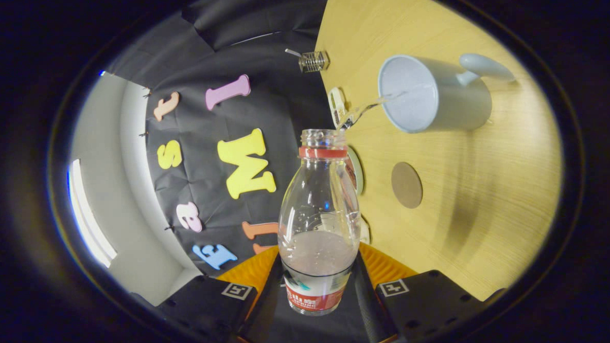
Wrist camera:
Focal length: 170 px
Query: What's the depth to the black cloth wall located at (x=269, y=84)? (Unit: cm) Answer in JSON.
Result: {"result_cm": 77.7}
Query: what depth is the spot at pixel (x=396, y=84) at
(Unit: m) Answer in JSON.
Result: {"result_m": 0.112}
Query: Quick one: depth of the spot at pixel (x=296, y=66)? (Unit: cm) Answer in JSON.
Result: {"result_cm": 76.9}
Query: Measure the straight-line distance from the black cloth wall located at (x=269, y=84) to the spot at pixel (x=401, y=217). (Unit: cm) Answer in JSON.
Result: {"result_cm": 91.4}
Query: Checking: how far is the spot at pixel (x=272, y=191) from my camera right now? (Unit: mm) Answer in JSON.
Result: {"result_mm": 835}
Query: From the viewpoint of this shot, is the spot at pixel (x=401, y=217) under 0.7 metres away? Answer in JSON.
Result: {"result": true}
